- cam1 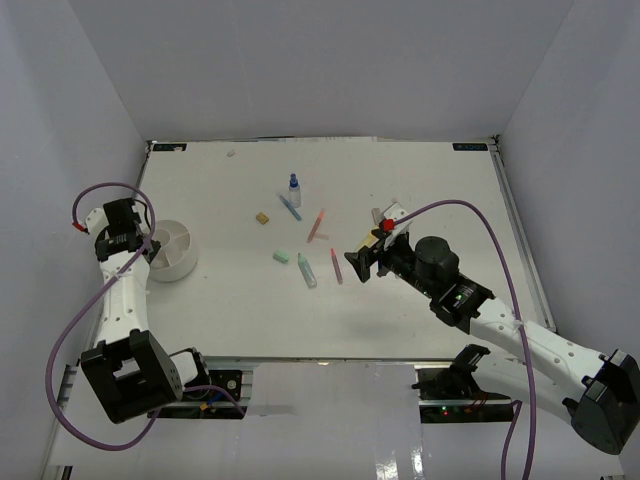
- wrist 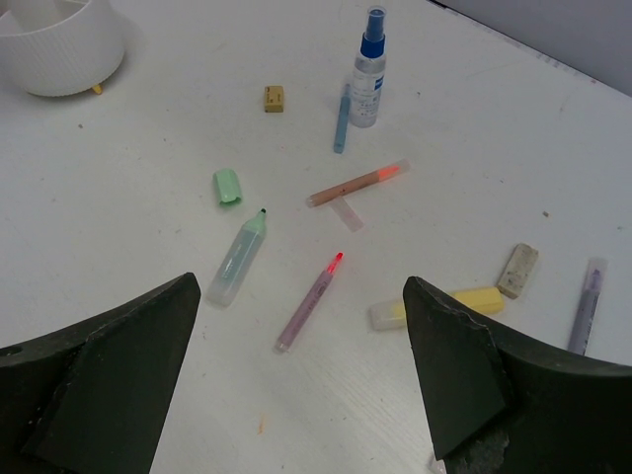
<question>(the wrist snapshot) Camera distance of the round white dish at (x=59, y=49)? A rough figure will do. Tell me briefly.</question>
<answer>406 millimetres or so.</answer>
